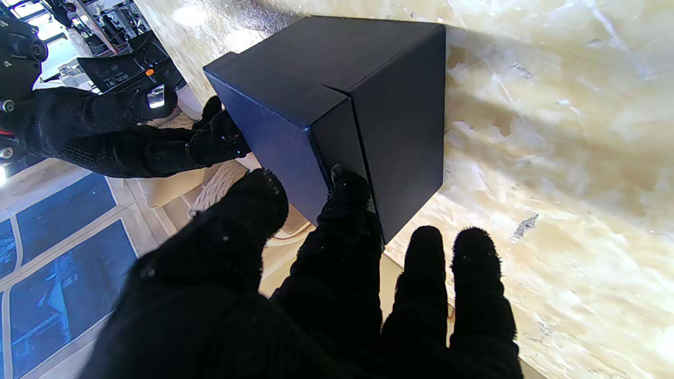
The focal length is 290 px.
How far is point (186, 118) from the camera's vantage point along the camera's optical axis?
919mm

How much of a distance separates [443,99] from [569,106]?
0.067 meters

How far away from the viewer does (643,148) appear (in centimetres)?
12.2

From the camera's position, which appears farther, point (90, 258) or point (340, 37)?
point (90, 258)

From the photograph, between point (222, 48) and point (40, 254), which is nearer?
point (222, 48)

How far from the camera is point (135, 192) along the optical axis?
67.4cm

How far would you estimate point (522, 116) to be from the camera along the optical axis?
15.5 cm

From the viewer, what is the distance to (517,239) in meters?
0.217

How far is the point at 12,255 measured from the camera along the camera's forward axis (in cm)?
59.0

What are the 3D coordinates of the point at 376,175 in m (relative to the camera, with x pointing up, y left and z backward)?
(0.011, -0.025, -0.169)

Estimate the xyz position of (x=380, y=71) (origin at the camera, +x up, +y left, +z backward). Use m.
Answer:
(0.059, -0.022, -0.138)

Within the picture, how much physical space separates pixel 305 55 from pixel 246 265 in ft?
0.467

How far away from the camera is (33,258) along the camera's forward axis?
1.883 ft

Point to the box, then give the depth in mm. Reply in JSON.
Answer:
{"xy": [342, 79], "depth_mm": 138}

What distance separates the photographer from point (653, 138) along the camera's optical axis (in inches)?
4.65

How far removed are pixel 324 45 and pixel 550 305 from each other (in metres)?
0.268

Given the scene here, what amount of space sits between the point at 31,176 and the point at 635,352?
123.5 centimetres

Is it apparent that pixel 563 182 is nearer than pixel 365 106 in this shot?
No
